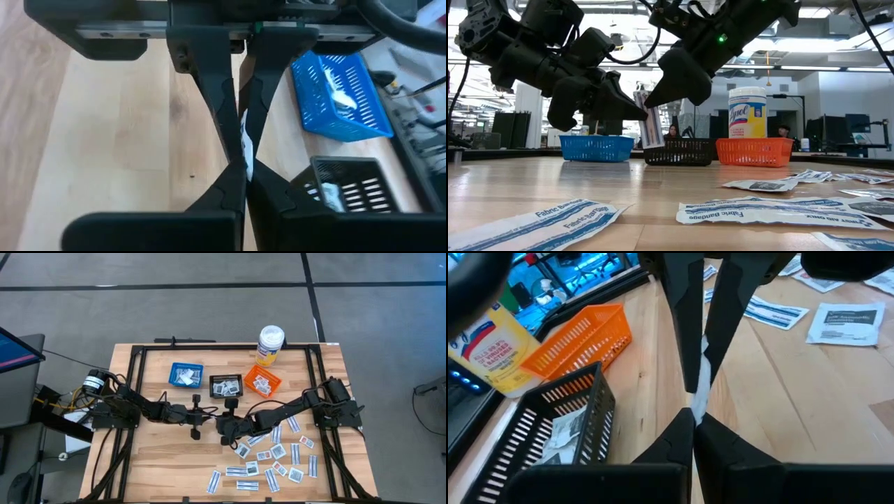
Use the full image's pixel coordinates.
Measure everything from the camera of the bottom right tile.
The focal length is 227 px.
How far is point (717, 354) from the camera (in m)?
0.10
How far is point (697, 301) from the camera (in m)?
0.09
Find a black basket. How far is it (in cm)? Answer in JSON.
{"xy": [559, 426], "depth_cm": 26.7}
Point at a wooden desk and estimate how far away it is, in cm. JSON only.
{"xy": [782, 406], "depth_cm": 18.2}
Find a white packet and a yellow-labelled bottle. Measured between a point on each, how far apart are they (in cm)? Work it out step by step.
White packet: at (702, 385), depth ≈ 9.7 cm
Yellow-labelled bottle: at (490, 350), depth ≈ 33.8 cm
Gap across the image ≈ 29.3 cm
Depth gap = 33.8 - 9.7 = 24.1 cm
Distance = √(gap across the image² + depth gap²) = √(29.3² + 24.1²) = 37.9 cm
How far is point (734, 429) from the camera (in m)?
0.19
